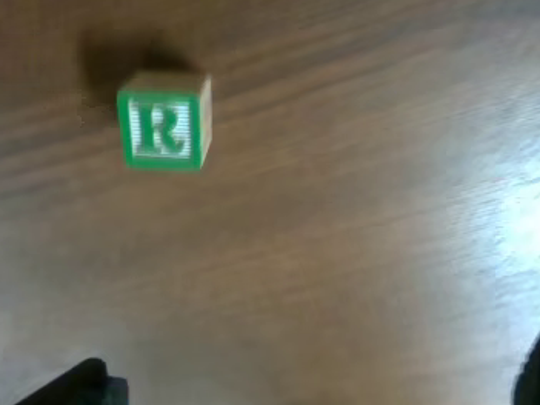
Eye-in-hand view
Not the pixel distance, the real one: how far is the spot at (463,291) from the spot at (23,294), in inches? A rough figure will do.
9

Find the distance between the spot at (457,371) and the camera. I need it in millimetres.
293

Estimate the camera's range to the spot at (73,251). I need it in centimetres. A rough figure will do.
26

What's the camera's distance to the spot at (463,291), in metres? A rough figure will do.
0.26

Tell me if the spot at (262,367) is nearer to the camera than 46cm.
Yes.

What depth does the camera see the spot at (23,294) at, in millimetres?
269

